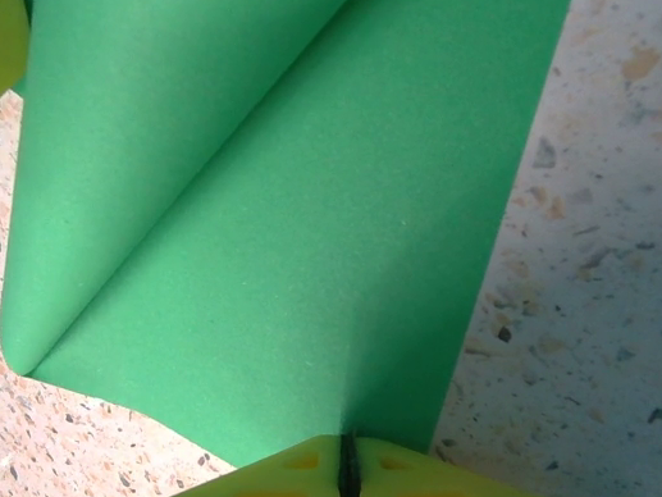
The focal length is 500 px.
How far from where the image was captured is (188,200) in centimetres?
9.1

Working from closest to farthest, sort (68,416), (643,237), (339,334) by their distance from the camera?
(643,237) → (339,334) → (68,416)

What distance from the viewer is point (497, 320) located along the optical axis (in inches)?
2.84

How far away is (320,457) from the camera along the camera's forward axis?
0.254 feet

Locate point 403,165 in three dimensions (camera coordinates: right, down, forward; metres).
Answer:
(0.010, -0.012, 0.072)

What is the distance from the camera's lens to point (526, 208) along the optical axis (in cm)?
6.6

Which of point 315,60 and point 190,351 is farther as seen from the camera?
point 190,351

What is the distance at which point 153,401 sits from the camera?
11.5cm

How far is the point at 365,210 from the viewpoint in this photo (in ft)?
0.25

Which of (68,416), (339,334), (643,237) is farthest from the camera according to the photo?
(68,416)

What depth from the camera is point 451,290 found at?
0.243 ft

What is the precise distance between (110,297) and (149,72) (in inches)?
2.18

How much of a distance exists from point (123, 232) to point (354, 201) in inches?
1.80

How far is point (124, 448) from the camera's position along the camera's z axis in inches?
4.99

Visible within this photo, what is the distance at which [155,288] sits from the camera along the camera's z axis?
4.02 inches

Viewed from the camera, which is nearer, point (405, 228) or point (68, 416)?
point (405, 228)

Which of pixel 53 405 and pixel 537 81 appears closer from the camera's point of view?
pixel 537 81

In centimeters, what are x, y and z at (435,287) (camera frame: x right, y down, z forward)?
(1.6, 0.6, 7.5)

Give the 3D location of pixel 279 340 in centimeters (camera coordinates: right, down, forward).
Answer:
(-0.9, 1.7, 9.2)

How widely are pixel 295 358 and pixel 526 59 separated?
6.0cm

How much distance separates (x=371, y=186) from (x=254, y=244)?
2.5cm

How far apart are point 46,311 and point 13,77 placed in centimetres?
5.1
